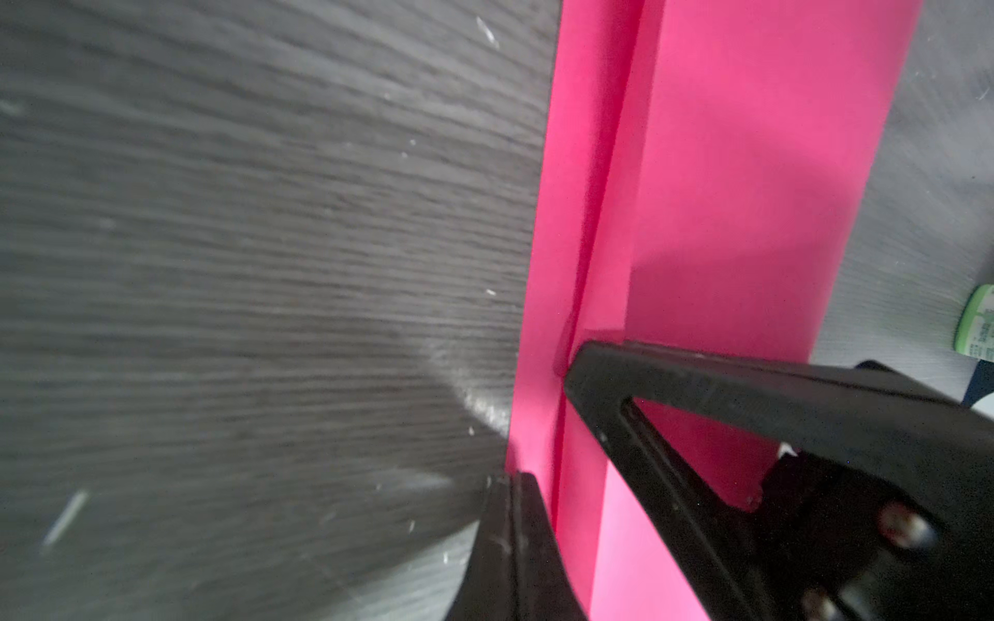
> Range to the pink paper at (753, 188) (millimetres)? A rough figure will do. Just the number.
96
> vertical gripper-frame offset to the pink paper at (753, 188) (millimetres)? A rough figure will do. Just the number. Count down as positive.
-70
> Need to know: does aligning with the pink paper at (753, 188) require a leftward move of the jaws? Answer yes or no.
no
